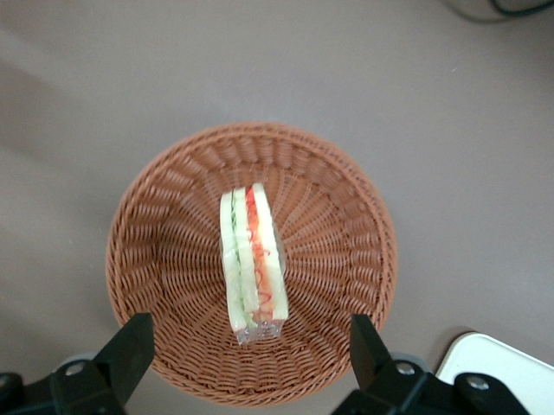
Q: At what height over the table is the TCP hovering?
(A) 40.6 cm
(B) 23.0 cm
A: (B) 23.0 cm
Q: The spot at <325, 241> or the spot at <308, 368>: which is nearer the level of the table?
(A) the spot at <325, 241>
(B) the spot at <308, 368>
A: (A) the spot at <325, 241>
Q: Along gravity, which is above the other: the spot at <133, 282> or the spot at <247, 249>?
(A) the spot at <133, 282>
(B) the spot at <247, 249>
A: (B) the spot at <247, 249>
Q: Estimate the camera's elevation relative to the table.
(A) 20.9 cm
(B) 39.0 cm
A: (B) 39.0 cm
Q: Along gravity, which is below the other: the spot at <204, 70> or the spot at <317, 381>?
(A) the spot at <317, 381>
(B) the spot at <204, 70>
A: (B) the spot at <204, 70>
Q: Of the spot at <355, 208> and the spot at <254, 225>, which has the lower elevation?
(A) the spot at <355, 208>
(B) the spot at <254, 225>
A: (A) the spot at <355, 208>
